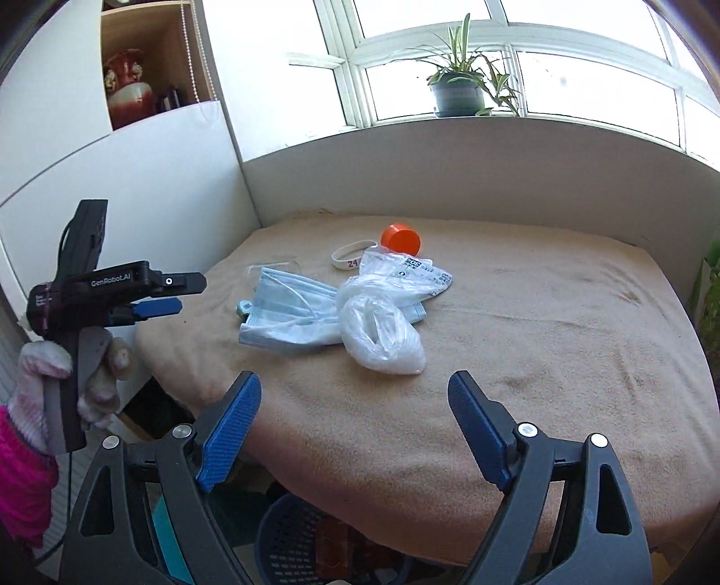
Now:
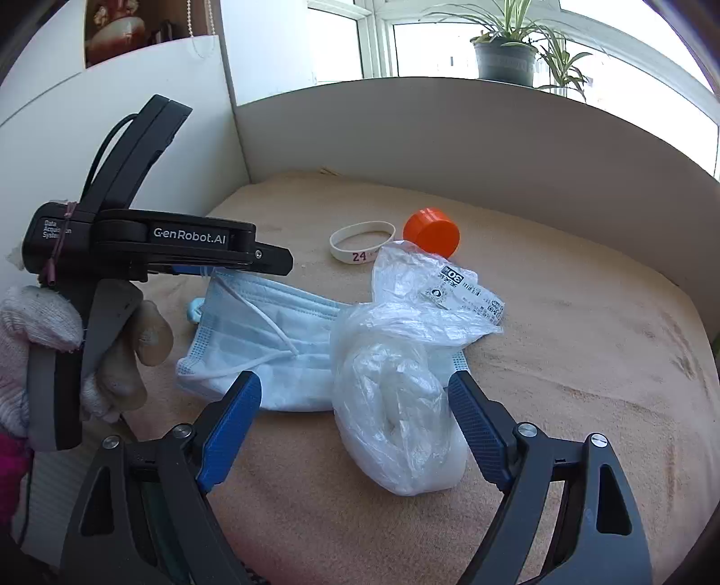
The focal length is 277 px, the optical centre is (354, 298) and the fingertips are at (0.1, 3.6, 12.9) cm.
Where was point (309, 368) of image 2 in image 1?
[325, 323]
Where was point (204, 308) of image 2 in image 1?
[251, 301]
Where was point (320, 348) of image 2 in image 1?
[331, 314]
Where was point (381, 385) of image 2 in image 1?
[365, 316]
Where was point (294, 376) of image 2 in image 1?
[316, 328]
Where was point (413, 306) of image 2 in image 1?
[383, 276]
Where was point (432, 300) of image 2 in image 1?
[399, 277]
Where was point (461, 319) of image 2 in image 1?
[415, 282]
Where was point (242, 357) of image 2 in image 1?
[282, 320]
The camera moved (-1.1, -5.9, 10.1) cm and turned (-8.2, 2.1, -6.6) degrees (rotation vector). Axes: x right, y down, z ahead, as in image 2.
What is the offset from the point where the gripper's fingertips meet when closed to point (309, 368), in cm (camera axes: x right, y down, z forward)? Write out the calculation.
In image 1: (325, 323)
Lens distortion: small
With the camera's turn undone = (325, 323) rotated by (8.2, -2.1, 6.6) degrees = (314, 279)
Disparity in y = 279 − 368 = -89 px
Pixels from centre = 279 − 298 = -19 px
Depth = (focal length × move down − pixels from centre × move ahead) / disparity = (277 × (-5.9) − (-19) × 10.1) / (-89) = (-1634.3 − (-191.9)) / (-89) = -1442.4 / (-89) = 16.2 cm
Right of the camera = (x − centre x) × depth / focal length = (309 − 354) × 16.2 / 277 = -2.6 cm
Down from the camera = (y − centre y) × depth / focal length = (368 − 298) × 16.2 / 277 = 4.1 cm
From the fingertips = (right, down, depth) − fingertips = (-2.6, 4.1, 16.2) − (0.1, 3.6, 12.9) = (-2.7, 0.5, 3.3) cm
Between the fingers? no
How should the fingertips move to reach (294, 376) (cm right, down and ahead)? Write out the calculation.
In image 1: (316, 328)
Lens distortion: small
With the camera's turn undone = (316, 328) rotated by (8.2, -2.1, 6.6) degrees = (305, 283)
Disparity in y = 283 − 376 = -93 px
Pixels from centre = 283 − 298 = -15 px
Depth = (focal length × move down − pixels from centre × move ahead) / disparity = (277 × (-5.9) − (-15) × 10.1) / (-93) = (-1634.3 − (-151.5)) / (-93) = -1482.8 / (-93) = 15.9 cm
Right of the camera ≈ -3.6 cm
Down from the camera ≈ 4.7 cm
From the fingertips = (right, down, depth) − fingertips = (-3.6, 4.7, 15.9) − (0.1, 3.6, 12.9) = (-3.7, 1.1, 3.0) cm
Between the fingers? no
